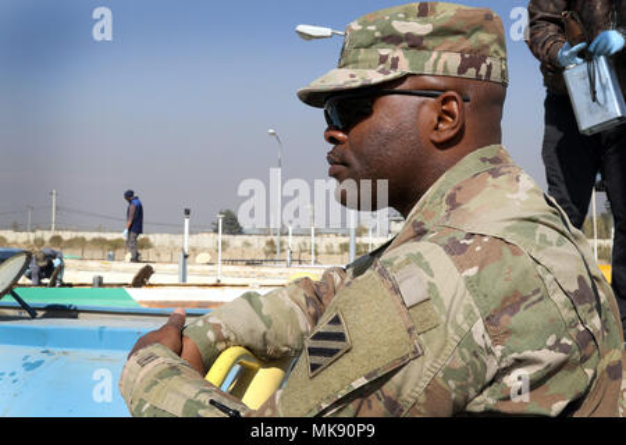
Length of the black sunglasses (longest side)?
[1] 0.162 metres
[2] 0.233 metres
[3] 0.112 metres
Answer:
1
